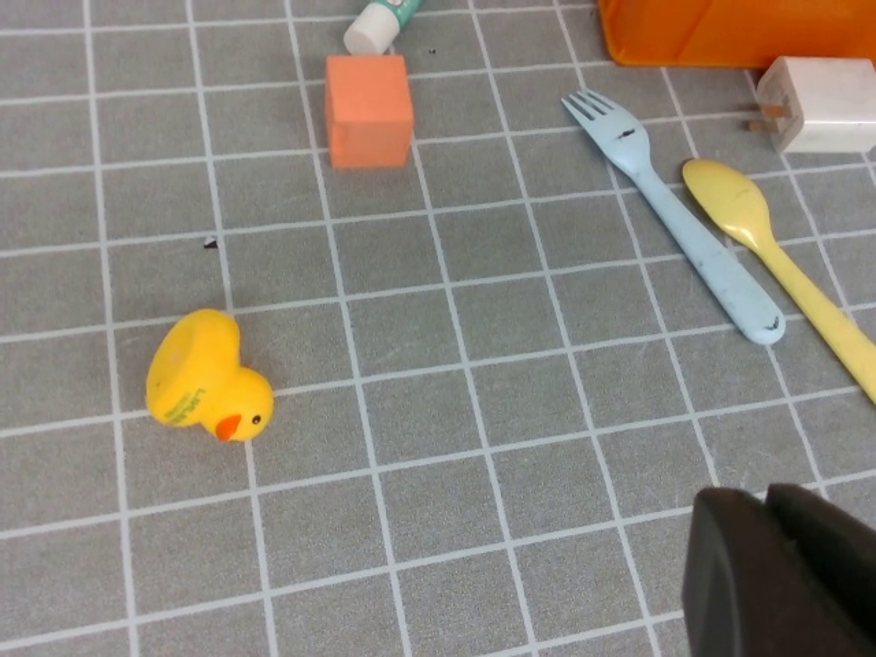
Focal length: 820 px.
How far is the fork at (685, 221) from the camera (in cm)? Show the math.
True size ≈ 16.2 cm
Opposite edges: (584, 91), (777, 338)
Size in pixels = sqrt((777 - 584)^2 + (338 - 91)^2) = 313 px
Distance from the camera = focal length * true size / size in pixels = 820 * 16.2 / 313 = 42.4 cm
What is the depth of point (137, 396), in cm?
34.6
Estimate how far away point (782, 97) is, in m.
0.434
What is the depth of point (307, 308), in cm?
37.2
